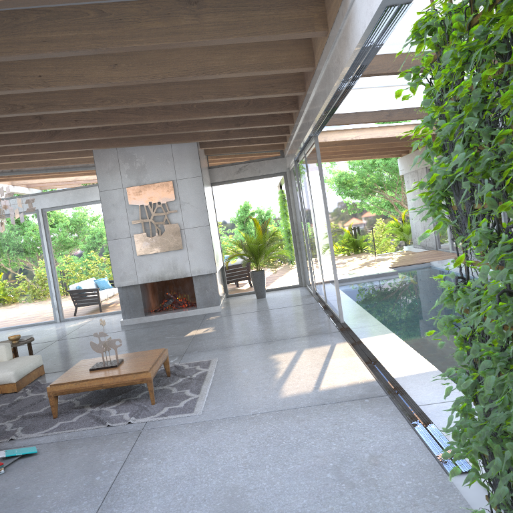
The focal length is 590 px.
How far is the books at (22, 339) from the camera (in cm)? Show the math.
Opposite edges: (8, 339), (33, 337)
Real span ≈ 37.5 cm
Span in the image = √((33 - 8)² + (339 - 337)²) = 25 px
Depth = focal length × real span / span in the image = 590 × 37.5 / 25 = 885.0 cm
